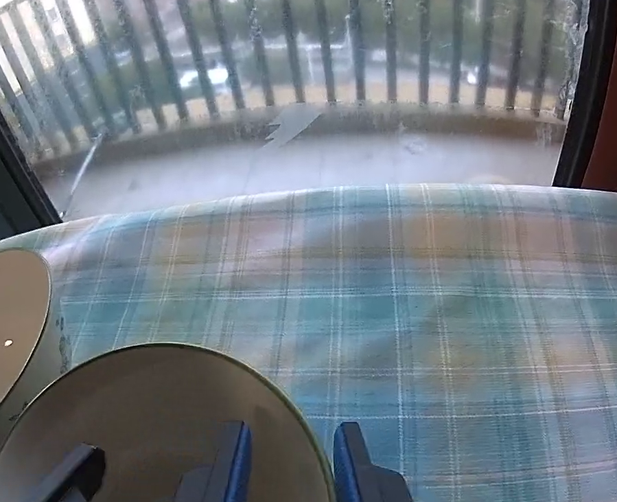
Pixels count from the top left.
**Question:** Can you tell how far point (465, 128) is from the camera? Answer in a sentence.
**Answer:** Point (465, 128) sits about 43.0 cm away.

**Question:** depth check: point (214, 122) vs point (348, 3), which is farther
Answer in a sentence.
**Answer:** Point (214, 122) is the farther one.

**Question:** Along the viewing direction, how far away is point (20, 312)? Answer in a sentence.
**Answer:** I'd say 19.2 cm.

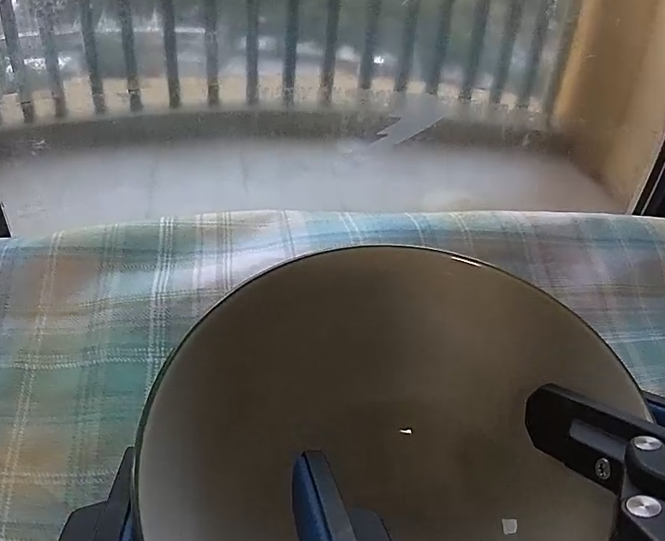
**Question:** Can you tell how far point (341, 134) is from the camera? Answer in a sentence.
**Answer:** Point (341, 134) sits about 44.6 cm away.

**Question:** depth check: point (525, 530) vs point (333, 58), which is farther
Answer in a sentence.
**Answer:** Point (333, 58) is the farther one.

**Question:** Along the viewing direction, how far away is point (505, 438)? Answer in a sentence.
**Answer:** I'd say 13.4 cm.

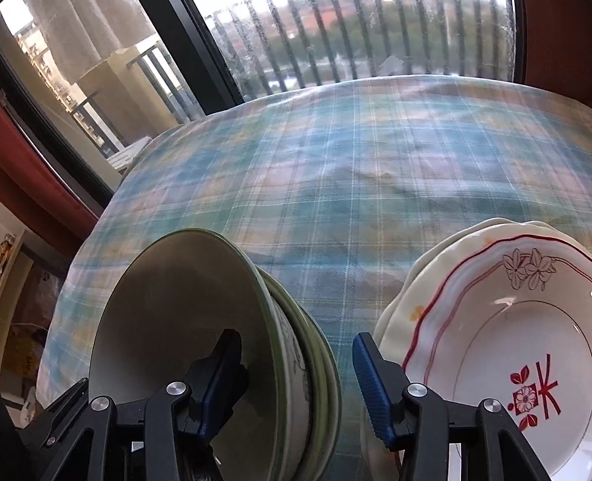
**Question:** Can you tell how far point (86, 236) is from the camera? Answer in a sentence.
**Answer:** Point (86, 236) sits about 79.1 cm away.

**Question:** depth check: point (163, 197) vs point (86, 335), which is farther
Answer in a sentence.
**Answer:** Point (163, 197) is the farther one.

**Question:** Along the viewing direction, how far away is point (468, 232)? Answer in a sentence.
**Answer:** I'd say 14.0 cm.

